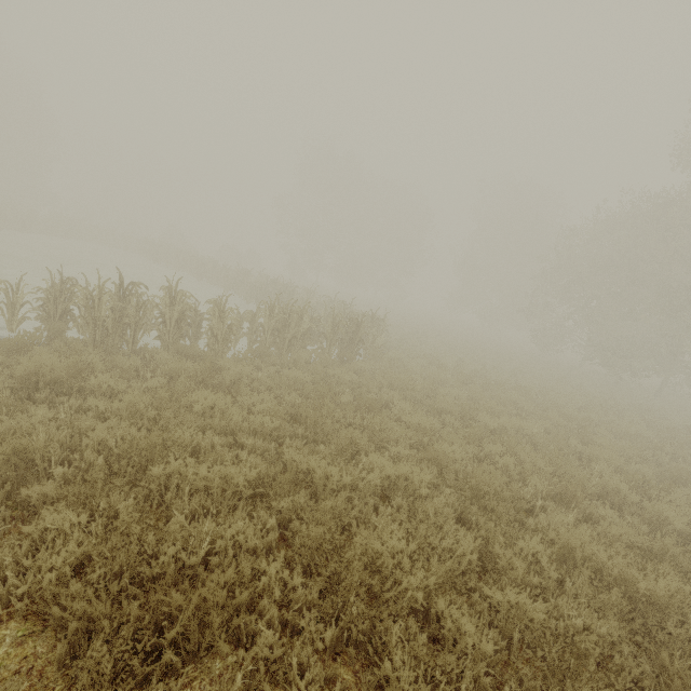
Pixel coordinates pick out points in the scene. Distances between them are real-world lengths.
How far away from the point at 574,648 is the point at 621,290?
23391 millimetres

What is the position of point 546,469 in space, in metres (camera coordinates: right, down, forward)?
(3.81, 2.34, 6.54)

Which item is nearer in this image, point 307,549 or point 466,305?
point 307,549

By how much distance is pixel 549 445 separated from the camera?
335 inches

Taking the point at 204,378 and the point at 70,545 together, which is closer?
the point at 70,545

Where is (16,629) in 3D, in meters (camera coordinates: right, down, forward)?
(-2.38, 2.06, 2.50)

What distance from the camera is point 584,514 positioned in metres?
5.61

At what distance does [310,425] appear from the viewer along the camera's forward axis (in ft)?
20.9

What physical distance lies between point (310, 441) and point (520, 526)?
139 inches

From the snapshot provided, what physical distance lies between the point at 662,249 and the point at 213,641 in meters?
27.0

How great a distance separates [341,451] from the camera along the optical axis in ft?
18.7

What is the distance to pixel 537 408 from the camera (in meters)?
11.5

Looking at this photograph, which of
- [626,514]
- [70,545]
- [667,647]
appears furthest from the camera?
[626,514]

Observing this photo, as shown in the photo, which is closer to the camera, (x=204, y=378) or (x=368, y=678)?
(x=368, y=678)

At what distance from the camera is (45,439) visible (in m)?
4.20

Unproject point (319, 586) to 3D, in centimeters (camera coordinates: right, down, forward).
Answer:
(-25, 224, 321)

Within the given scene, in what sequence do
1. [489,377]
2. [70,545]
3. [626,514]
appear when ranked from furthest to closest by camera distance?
1. [489,377]
2. [626,514]
3. [70,545]

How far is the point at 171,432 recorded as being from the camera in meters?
5.05

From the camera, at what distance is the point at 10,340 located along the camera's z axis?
5949mm

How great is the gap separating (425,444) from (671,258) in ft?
69.3
